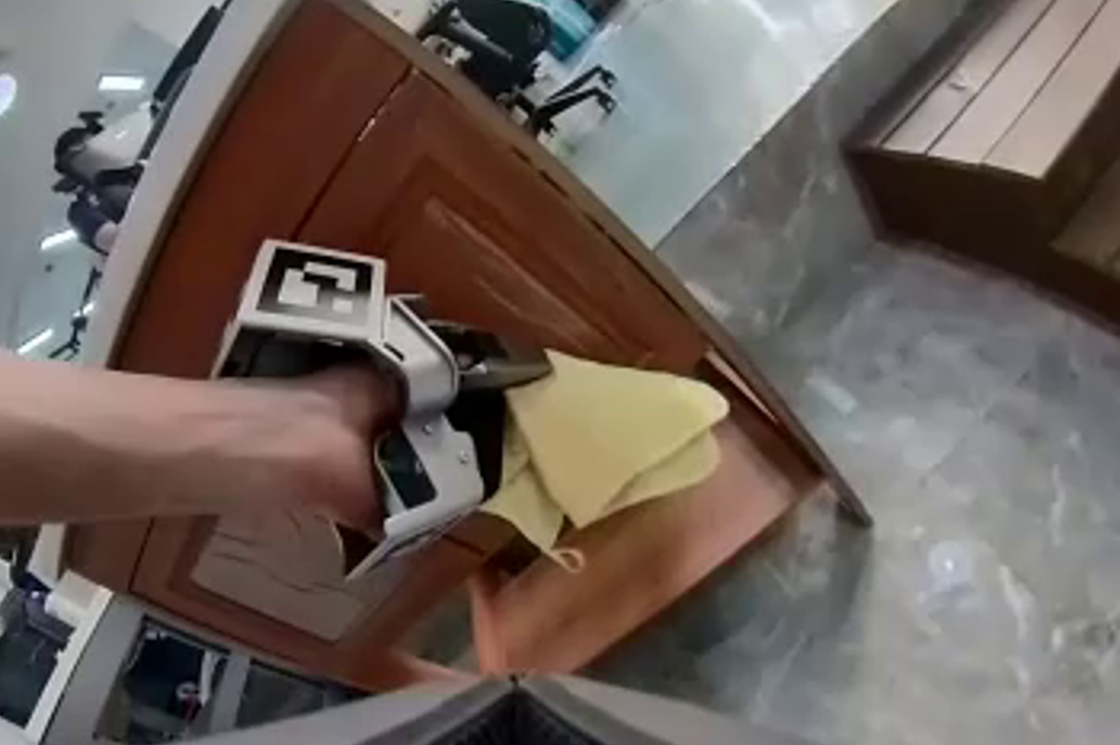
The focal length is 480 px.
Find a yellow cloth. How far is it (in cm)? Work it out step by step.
Pixel: (603, 439)
Endpoints: (593, 522), (624, 368)
Size in pixels = sqrt((624 - 593)**2 + (522 - 368)**2) = 157 px
True size ~ 10.7 cm
Depth = focal length * true size / size in pixels = 480 * 10.7 / 157 = 32.7 cm
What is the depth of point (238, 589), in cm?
44.8
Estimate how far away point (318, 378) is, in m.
0.208
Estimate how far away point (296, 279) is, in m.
0.210
